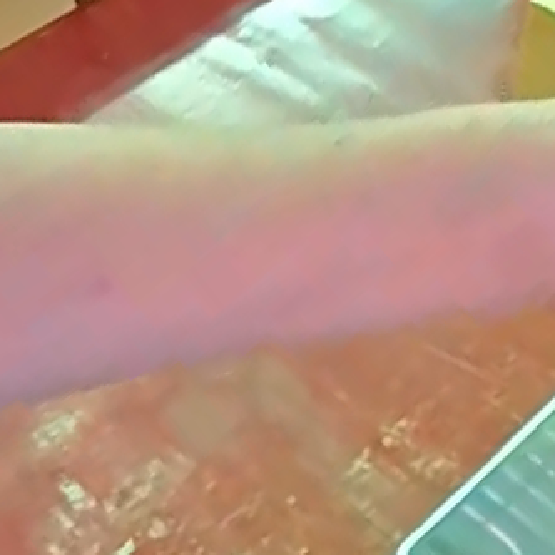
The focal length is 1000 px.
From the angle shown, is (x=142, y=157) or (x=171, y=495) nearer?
(x=142, y=157)

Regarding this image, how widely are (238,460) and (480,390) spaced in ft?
0.494

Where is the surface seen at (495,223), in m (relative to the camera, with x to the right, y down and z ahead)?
(0.055, -0.014, 0.253)

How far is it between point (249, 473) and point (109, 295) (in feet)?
1.038

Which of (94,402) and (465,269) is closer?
(465,269)

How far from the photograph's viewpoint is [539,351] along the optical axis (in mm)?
610

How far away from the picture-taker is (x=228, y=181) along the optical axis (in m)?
0.248

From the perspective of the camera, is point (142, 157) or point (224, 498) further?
point (224, 498)

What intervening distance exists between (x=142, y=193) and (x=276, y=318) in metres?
0.049

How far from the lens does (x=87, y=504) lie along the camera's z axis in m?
0.540

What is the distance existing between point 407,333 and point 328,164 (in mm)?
364

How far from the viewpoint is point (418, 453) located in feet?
1.848

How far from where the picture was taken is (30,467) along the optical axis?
556mm

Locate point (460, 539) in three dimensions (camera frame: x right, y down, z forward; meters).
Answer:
(0.077, 0.110, 0.421)

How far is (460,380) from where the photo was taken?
1.947 ft

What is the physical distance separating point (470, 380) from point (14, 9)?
0.468 meters

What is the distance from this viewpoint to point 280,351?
606mm

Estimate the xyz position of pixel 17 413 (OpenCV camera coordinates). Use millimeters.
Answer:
(-148, 77, 563)

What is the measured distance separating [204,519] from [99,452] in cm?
7.5

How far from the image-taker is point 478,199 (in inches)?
9.85

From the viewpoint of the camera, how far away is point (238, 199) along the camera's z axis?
0.249m
